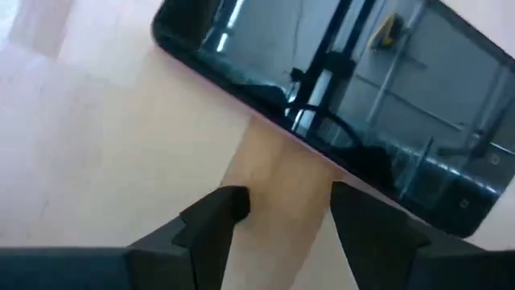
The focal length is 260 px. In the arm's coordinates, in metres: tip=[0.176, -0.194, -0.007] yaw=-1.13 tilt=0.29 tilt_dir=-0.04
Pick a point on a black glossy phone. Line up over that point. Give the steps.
Black glossy phone: at (338, 121)
Going straight down, the gripper lands at: (281, 190)
Error right in the image ≈ 0.023 m
Error up in the image ≈ 0.029 m
Image right, in the arm's axes = (cos(yaw), sin(yaw)) = (cos(-1.13), sin(-1.13)) = (0.427, -0.904)
Image up, in the arm's axes = (-sin(yaw), cos(yaw)) = (0.904, 0.427)
Move = error right × image right + error up × image up = 0.023 × (0.427, -0.904) + 0.029 × (0.904, 0.427) = (0.036, -0.008) m
Goal = tip + move = (0.176, -0.194) + (0.036, -0.008) = (0.212, -0.202) m
Length of the move = √(0.036² + (-0.008)²) = 0.037 m
Lined up to begin with (within 0.02 m)? 0.037 ≥ 0.02, so no
